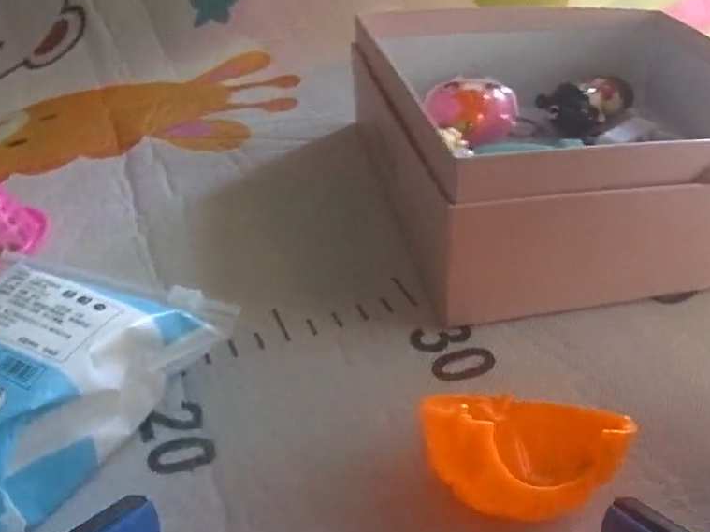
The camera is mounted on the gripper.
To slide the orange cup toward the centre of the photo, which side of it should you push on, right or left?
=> right
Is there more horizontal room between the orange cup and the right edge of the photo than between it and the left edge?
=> no
